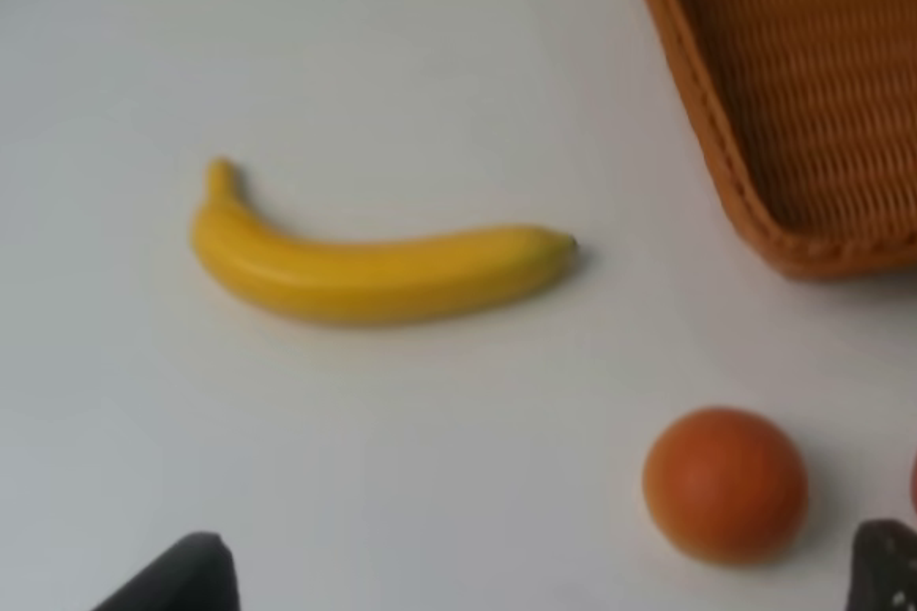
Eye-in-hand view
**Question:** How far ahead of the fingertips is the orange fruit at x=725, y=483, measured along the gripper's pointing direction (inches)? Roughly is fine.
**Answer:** 8 in from the fingertips.

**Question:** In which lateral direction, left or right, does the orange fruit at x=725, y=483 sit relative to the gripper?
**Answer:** Easy: right.

